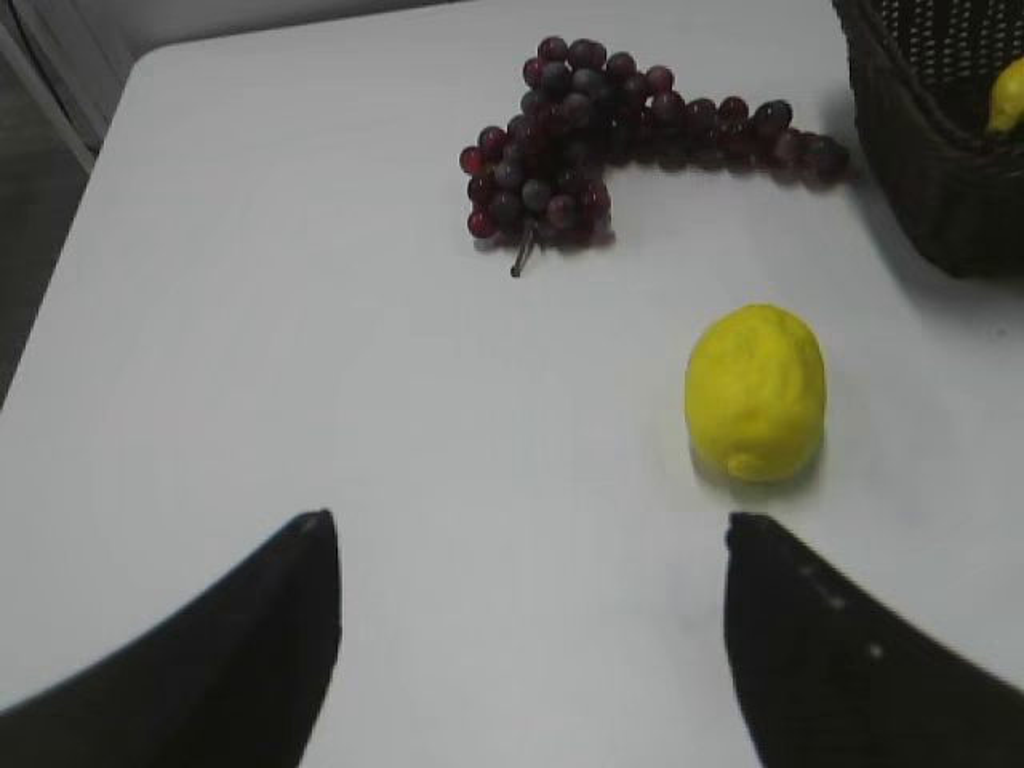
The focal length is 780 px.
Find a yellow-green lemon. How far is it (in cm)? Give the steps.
Pixel: (757, 392)
Edges: (755, 304), (755, 485)
Apparent size = 485 - 304 = 181 px
True size ≈ 8.1 cm
Depth = focal length × true size / apparent size = 780 × 8.1 / 181 = 34.9 cm
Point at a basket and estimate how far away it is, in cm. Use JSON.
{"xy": [936, 144], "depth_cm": 35.5}
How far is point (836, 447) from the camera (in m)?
0.38
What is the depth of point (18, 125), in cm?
148.0
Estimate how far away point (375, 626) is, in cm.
33.7
